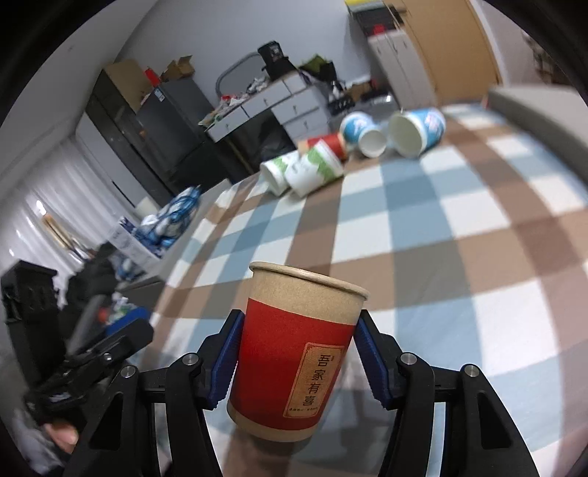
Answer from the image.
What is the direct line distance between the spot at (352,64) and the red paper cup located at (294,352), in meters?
Roughly 2.156 meters.
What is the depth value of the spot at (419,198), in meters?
Roughly 0.233 meters.
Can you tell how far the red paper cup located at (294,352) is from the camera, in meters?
Roughly 0.088 meters.
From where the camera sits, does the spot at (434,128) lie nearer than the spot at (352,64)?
Yep.
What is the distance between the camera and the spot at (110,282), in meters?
Roughly 1.087 meters.
